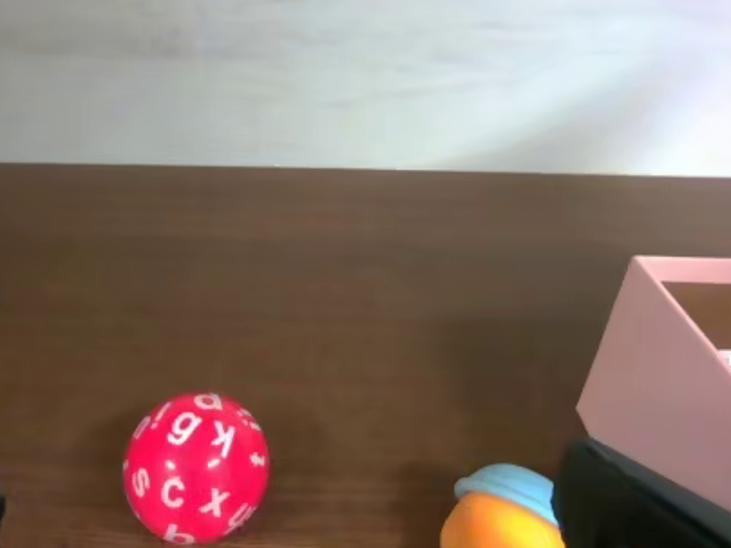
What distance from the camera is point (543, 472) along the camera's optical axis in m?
0.312

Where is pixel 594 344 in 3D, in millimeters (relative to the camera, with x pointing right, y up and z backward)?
(146, -45, -403)

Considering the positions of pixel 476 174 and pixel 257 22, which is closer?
pixel 257 22

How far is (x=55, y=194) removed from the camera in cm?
54.0

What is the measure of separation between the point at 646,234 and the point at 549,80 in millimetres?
174

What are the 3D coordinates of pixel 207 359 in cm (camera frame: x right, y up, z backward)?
(-10.0, -5.3, -36.0)

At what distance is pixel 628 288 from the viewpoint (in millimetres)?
306

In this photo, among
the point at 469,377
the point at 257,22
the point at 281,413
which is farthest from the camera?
the point at 257,22

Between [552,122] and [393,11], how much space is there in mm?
194

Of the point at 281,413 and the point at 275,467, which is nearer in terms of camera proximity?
the point at 275,467

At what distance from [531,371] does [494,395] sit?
3.4 cm

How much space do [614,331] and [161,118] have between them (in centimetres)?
46.8

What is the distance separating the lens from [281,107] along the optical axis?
0.587m

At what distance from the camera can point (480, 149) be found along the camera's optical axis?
624 mm

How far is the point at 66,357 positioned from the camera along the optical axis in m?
0.350

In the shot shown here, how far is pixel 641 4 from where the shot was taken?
22.09 inches

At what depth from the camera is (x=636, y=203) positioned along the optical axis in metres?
0.586

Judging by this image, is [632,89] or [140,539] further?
[632,89]

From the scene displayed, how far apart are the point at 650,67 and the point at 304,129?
333 mm

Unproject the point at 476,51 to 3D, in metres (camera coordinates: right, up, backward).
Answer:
(0.103, 0.211, -0.573)

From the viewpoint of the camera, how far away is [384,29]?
0.557 metres

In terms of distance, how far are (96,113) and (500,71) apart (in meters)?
0.407

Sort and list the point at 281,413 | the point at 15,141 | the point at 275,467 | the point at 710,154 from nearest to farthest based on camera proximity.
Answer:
the point at 275,467 < the point at 281,413 < the point at 15,141 < the point at 710,154
